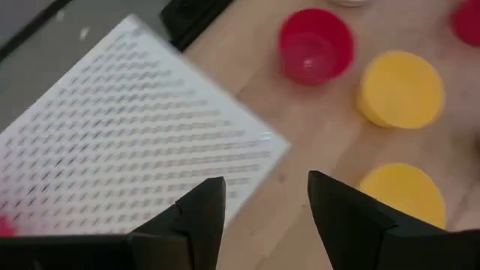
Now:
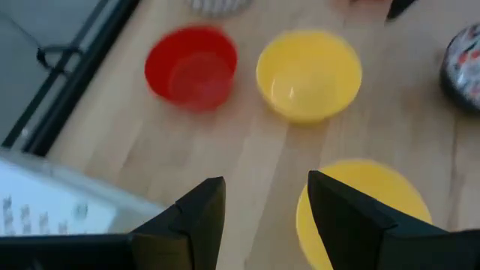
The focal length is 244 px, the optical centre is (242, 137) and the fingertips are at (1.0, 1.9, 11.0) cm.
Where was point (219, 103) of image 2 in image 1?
[319, 84]
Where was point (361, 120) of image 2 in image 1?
[421, 141]
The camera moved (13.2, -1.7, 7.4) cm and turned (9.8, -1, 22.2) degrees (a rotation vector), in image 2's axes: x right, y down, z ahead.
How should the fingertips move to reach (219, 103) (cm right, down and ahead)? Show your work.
Match in image 1: (319, 84)
Lens distortion: small
Without the rotation = (319, 84) rotated by (-9.8, 1, -22.2) degrees = (304, 100)
Parallax in x = 304 − 219 = 85 px
Pixels from centre = 304 − 242 = 62 px
Depth = (focal length × move right − pixels from centre × move ahead) ÷ parallax = (244 × 13.2 − 62 × 7.4) ÷ 85 = (3220.8 − 458.8) ÷ 85 = 2762 ÷ 85 = 32.5 cm
Right of the camera = (x − centre x) × depth ÷ focal length = (219 − 242) × 32.5 ÷ 244 = -3.1 cm
Down from the camera = (y − centre y) × depth ÷ focal length = (103 − 137) × 32.5 ÷ 244 = -4.5 cm
From the fingertips = (right, down, depth) − fingertips = (-3.1, -4.5, 32.5) − (1.0, 1.9, 11.0) = (-4.1, -6.4, 21.5) cm
Between the fingers? no
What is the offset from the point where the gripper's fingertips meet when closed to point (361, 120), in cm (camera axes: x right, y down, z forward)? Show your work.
Match in image 1: (421, 141)
Lens distortion: small
Without the rotation = (421, 141) rotated by (-9.8, 1, -22.2) degrees = (422, 113)
Parallax in x = 422 − 361 = 61 px
Pixels from centre = 422 − 242 = 180 px
Depth = (focal length × move right − pixels from centre × move ahead) ÷ parallax = (244 × 13.2 − 180 × 7.4) ÷ 61 = (3220.8 − 1332) ÷ 61 = 1888.8 ÷ 61 = 31.0 cm
Right of the camera ≈ 15.3 cm
Down from the camera ≈ -2.2 cm
From the fingertips = (right, down, depth) − fingertips = (15.3, -2.2, 31.0) − (1.0, 1.9, 11.0) = (14.3, -4.1, 20.0) cm
Between the fingers? no
